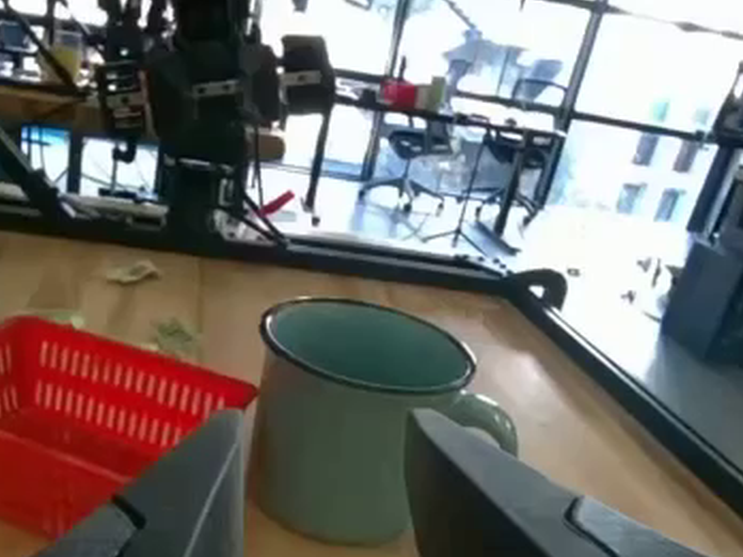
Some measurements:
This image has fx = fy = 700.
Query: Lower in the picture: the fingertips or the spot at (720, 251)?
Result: The fingertips are lower in the picture.
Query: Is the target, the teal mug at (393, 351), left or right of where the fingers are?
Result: The answer is right.
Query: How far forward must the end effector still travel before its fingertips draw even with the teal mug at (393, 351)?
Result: About 10.8 in along the axis.
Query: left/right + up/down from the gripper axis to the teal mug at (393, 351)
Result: It's 2.3 in right and 3.8 in down.
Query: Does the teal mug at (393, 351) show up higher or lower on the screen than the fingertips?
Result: The teal mug at (393, 351) is higher in the image.
